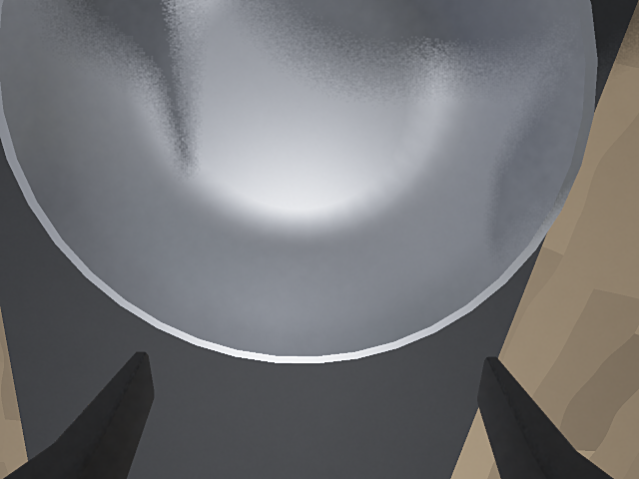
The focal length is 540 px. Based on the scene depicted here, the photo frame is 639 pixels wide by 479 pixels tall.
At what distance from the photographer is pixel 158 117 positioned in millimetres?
176

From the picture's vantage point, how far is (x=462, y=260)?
0.589 feet

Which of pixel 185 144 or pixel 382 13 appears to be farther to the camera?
pixel 185 144

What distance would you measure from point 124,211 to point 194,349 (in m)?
0.07

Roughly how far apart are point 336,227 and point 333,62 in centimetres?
5.7

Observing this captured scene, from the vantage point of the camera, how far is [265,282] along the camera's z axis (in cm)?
19.6

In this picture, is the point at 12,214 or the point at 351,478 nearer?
the point at 12,214

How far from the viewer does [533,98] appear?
15.5 centimetres

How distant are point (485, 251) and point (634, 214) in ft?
0.21

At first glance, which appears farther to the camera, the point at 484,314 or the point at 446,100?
the point at 484,314

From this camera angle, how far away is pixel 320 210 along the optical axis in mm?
191

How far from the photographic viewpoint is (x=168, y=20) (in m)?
0.16

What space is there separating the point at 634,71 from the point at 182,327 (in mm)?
168

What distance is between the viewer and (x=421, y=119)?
17.4cm

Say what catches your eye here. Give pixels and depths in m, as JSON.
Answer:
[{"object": "bowl", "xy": [297, 157], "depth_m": 0.182}]

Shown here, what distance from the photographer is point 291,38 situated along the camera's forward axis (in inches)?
6.43

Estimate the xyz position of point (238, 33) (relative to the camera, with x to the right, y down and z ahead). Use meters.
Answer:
(-0.024, -0.062, 0.163)

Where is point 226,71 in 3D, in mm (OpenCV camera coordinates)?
(-29, -52, 169)
